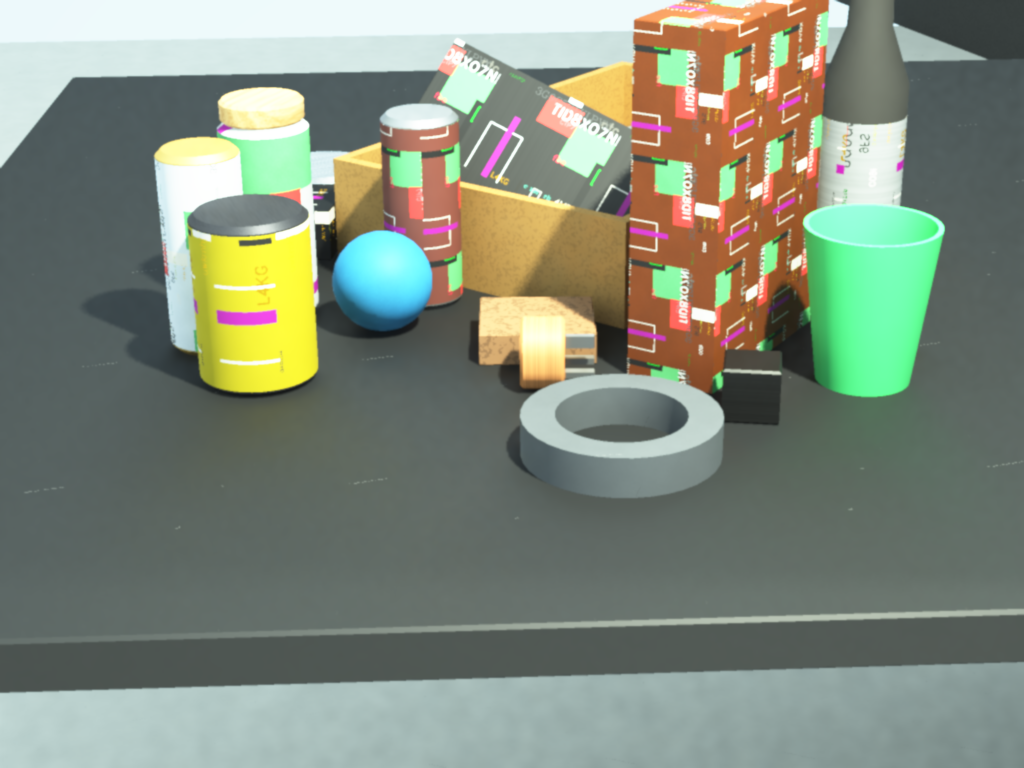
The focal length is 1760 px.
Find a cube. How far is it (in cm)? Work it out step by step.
Location: (751, 386)
Endpoints: (749, 422), (753, 350)
Span in the image = sqrt((753 - 749)^2 + (422 - 350)^2) = 72 px
Physical span: about 4.4 cm
Depth = focal length * physical span / span in the image = 1760 * 4.4 / 72 = 107.6 cm
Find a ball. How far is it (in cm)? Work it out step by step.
Location: (382, 280)
Endpoints: (332, 281), (431, 281)
Span in the image = 431 - 332 = 99 px
Physical span: about 6.5 cm
Depth = focal length * physical span / span in the image = 1760 * 6.5 / 99 = 115.6 cm
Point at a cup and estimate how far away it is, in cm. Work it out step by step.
Location: (868, 293)
Endpoints: (874, 204), (874, 395)
Span in the image = 395 - 204 = 191 px
Physical span: about 12.2 cm
Depth = focal length * physical span / span in the image = 1760 * 12.2 / 191 = 112.4 cm
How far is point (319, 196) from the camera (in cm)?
133.3
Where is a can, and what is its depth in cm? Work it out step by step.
Location: (425, 190)
Endpoints: (383, 207), (460, 205)
Span in the image = sqrt((460 - 383)^2 + (207 - 205)^2) = 77 px
Physical span: about 5.2 cm
Depth = focal length * physical span / span in the image = 1760 * 5.2 / 77 = 118.9 cm
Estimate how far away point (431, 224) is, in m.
1.191
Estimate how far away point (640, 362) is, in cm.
110.0
